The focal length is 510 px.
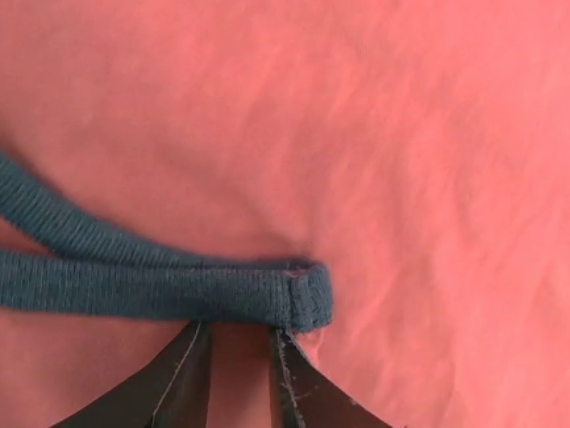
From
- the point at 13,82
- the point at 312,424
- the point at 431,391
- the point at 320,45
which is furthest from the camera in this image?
the point at 431,391

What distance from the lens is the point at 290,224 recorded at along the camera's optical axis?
152 mm

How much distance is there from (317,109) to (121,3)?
0.06 metres

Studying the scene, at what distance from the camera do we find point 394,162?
159 millimetres

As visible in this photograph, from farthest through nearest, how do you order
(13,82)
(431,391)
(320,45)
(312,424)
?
(431,391)
(320,45)
(13,82)
(312,424)

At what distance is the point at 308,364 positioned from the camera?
4.19 inches

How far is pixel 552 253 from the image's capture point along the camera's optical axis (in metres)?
0.18

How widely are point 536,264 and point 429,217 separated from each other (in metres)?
0.05

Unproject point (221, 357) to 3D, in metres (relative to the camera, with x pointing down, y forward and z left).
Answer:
(0.043, 0.150, 0.019)

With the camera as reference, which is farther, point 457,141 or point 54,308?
point 457,141

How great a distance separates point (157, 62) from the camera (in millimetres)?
135

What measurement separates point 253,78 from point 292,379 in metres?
0.08

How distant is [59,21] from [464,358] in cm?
16.2

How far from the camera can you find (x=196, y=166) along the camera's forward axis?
0.14 metres

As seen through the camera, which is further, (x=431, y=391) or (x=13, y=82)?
(x=431, y=391)

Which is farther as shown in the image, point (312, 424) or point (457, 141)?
point (457, 141)

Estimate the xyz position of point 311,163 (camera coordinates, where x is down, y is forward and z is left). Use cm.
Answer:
(-1.4, 15.1, -0.8)

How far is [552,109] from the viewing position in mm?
173

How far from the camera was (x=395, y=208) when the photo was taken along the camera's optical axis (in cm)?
16.2

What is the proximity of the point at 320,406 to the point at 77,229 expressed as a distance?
0.08m

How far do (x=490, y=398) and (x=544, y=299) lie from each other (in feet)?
0.13

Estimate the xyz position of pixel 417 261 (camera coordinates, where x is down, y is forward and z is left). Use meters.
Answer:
(0.015, 0.167, -0.043)

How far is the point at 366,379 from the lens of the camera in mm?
167
